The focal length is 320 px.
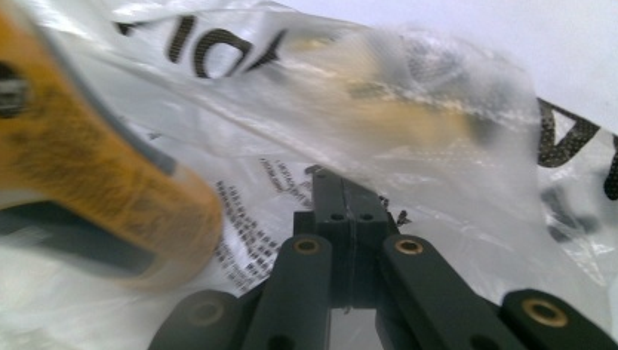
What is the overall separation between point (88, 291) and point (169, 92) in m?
0.110

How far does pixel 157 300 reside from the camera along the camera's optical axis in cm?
14.9

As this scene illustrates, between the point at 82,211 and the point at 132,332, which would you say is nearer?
the point at 82,211

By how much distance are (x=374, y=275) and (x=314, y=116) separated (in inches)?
4.13

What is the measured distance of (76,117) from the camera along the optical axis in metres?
0.082

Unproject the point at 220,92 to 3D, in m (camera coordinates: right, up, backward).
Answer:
(-0.048, 0.045, -0.175)

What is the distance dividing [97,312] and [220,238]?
66mm

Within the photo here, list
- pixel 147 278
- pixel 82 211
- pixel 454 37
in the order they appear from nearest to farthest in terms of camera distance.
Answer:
pixel 82 211 < pixel 147 278 < pixel 454 37

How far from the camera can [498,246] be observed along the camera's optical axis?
0.388 ft

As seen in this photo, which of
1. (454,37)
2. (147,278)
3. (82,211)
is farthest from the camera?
(454,37)

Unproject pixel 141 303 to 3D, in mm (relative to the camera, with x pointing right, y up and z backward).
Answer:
(-78, -60, -150)

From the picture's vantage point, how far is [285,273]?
0.202 feet

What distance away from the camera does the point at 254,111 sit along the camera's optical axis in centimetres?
17.0

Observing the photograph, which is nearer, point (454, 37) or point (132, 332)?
point (132, 332)

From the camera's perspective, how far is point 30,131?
71 mm

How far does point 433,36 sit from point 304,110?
0.102 metres

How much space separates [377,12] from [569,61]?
119mm

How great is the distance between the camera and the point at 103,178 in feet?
0.303

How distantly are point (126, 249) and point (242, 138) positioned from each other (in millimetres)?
76

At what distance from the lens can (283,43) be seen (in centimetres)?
18.3

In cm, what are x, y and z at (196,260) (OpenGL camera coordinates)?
(-5.1, -3.9, -14.6)

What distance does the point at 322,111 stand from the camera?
0.546 feet

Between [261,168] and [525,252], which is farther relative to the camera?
[261,168]
